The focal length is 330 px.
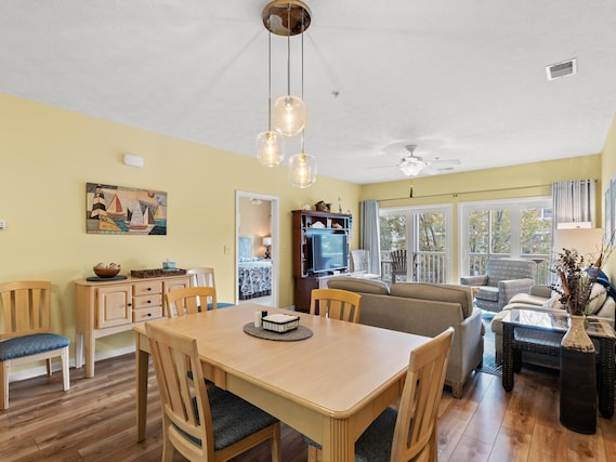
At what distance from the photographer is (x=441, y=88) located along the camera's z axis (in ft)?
9.63

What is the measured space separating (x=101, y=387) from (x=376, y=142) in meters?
4.14

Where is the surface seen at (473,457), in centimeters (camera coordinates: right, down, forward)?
(100, 137, 203)

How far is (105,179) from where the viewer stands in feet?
11.7

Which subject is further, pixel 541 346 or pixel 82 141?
pixel 82 141

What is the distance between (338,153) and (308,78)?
7.72 ft

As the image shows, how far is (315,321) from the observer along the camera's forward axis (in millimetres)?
2274

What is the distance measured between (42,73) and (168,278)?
2.18 metres

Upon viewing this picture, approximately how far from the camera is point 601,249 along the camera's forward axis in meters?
4.05

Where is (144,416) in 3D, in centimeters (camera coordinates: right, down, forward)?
(-107, 121, 210)

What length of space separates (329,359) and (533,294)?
4.39 metres

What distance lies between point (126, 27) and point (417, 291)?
2953 mm

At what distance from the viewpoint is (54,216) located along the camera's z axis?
319 centimetres

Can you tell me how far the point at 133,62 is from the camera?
2430 millimetres

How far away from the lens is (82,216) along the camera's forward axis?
3391 mm

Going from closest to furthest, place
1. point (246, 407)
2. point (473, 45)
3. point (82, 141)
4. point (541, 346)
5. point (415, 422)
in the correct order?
point (415, 422) < point (246, 407) < point (473, 45) < point (541, 346) < point (82, 141)

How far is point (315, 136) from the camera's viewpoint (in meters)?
4.26

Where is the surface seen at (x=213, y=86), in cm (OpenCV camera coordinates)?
(-83, -127, 284)

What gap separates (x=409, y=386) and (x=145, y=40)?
2.54m

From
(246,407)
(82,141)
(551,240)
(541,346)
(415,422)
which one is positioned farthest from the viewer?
(551,240)

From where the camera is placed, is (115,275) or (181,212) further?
(181,212)

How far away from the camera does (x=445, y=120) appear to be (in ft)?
12.2

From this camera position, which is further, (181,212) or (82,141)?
(181,212)
